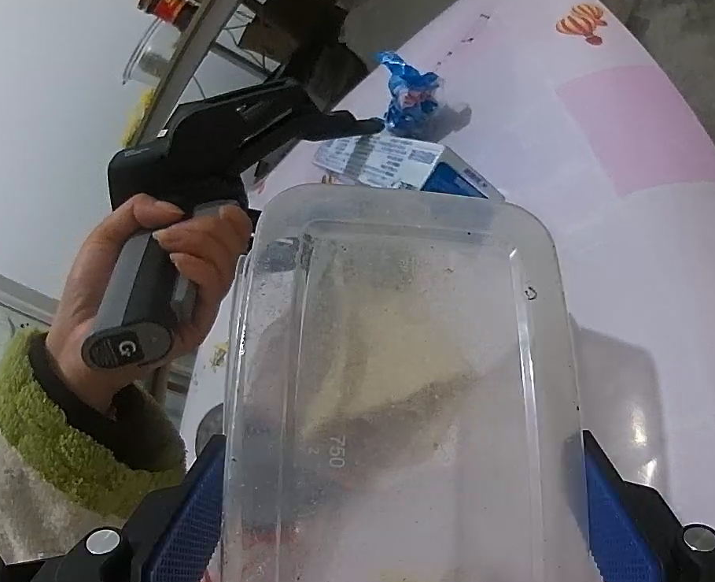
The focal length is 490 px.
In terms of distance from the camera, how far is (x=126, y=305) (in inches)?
7.70

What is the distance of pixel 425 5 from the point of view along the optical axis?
3.851ft

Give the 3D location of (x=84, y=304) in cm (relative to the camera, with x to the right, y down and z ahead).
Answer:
(-13.2, 0.5, 20.5)

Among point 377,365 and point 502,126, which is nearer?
point 377,365

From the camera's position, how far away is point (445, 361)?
0.111 m

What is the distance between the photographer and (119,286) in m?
0.204

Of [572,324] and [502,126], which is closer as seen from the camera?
[572,324]

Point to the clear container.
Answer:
[401,462]

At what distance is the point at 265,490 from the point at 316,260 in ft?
0.188

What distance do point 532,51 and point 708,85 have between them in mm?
634

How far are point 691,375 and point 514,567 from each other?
93 millimetres

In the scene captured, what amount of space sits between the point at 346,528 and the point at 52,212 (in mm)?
1854

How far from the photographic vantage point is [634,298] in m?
0.154

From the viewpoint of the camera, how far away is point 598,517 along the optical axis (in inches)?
3.43

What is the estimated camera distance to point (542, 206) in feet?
0.692

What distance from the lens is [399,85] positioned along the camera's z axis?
0.309 meters

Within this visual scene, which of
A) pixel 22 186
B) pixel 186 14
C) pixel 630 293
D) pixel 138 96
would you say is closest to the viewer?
pixel 630 293

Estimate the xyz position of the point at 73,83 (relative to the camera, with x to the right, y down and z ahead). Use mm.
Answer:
(-1203, -875, 1623)
